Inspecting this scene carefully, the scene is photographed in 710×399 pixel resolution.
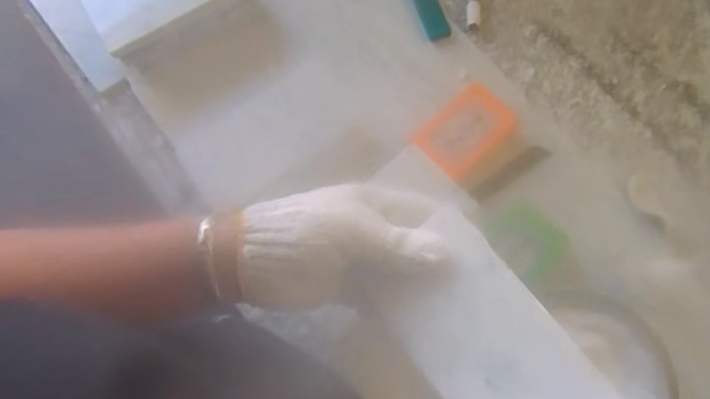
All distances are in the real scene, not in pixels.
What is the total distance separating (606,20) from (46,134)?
1.619 meters

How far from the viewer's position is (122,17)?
23.08 inches

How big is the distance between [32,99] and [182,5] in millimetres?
1372

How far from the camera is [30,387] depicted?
20.3 cm

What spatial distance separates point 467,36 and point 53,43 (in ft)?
1.507

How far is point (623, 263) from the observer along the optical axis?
48.6cm

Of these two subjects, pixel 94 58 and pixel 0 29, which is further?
pixel 0 29

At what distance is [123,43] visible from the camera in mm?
583

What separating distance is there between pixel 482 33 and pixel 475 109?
4.77 inches

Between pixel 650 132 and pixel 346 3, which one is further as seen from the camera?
pixel 346 3

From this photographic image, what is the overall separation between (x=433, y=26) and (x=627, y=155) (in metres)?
0.239

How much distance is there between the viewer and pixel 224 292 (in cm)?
34.9

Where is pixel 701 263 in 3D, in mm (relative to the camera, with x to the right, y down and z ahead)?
(312, 58, 483)

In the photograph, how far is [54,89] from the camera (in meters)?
1.742

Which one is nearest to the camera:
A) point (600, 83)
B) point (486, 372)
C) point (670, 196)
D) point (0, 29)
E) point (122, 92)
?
point (486, 372)

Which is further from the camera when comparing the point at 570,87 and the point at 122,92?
the point at 122,92

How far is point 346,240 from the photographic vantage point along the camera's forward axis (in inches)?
12.89

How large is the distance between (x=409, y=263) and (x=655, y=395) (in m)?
0.255

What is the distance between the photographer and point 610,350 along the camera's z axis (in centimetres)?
44.5

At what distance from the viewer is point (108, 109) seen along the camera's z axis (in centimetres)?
64.7

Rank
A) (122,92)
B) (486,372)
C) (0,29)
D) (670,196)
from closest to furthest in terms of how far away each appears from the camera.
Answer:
(486,372), (670,196), (122,92), (0,29)

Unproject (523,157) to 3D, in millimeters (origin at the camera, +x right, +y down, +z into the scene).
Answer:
(164, -40, 538)

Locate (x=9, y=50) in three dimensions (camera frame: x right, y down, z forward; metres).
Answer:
(-0.946, -0.411, 1.719)
